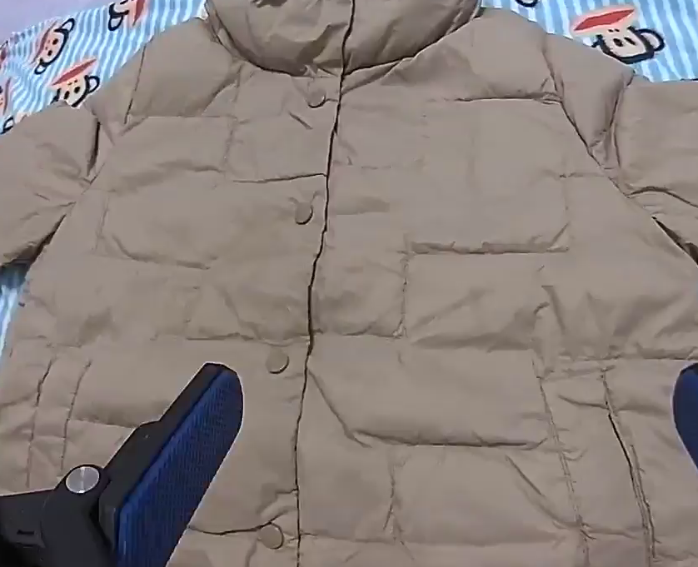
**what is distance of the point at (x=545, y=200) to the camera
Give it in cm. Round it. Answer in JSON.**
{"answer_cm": 31}

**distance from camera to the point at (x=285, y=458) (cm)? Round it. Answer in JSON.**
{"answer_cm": 29}

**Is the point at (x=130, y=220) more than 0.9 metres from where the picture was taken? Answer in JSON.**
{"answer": false}

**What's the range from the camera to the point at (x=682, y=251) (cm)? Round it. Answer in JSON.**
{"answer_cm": 28}

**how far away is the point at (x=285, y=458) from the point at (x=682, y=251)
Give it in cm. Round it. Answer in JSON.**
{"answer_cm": 28}

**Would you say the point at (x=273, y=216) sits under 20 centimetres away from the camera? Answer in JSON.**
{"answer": false}

